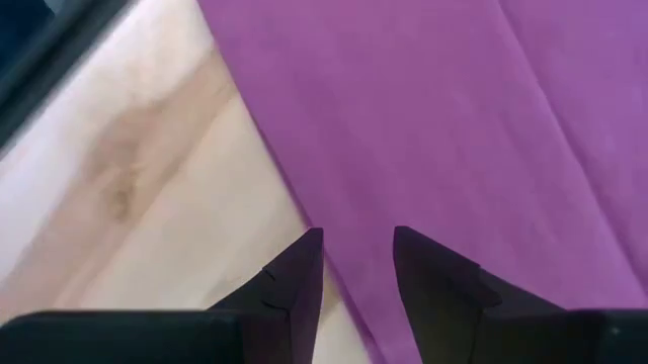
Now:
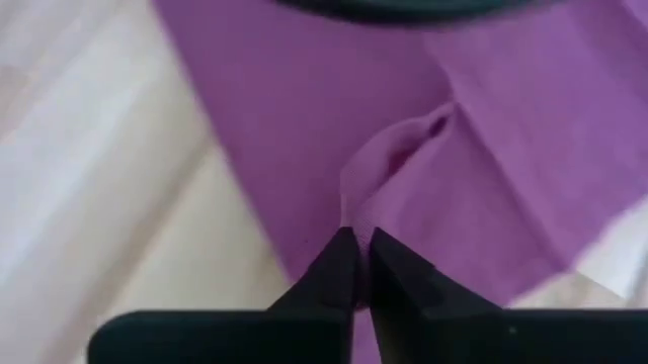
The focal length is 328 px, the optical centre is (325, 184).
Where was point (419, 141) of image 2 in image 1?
out of view
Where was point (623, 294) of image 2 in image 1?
out of view
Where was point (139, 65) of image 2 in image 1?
out of view
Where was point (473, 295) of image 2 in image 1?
on the gripper
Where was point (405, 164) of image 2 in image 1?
out of view
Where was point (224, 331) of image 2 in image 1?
on the gripper
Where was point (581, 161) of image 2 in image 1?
out of view
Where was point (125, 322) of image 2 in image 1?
on the gripper
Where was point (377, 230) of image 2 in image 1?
on the gripper
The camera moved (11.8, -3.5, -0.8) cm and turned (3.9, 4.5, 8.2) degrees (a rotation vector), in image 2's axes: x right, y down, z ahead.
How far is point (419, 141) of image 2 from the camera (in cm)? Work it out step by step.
Same point in image 1: out of view, so can't triangulate
Depth by eye ~ 16.4 cm
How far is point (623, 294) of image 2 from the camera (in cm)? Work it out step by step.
Same point in image 1: out of view, so can't triangulate
Depth by eye ~ 17.1 cm
